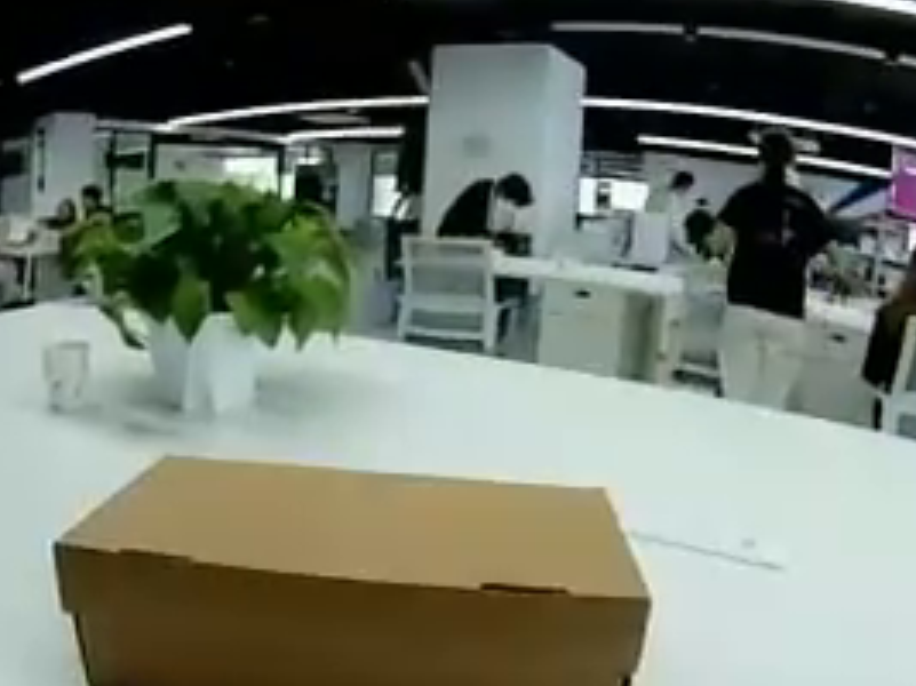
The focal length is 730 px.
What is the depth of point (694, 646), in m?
0.450
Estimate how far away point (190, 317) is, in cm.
74.8
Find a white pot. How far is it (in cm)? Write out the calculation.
Location: (204, 375)
Edges: (154, 376), (259, 357)
Size in the image = √((259 - 154)² + (376 - 357)²) = 107 px
Physical size ≈ 14.1 cm
Distance = focal length × physical size / size in the image = 730 × 14.1 / 107 = 96.2 cm
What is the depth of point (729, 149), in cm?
545.2
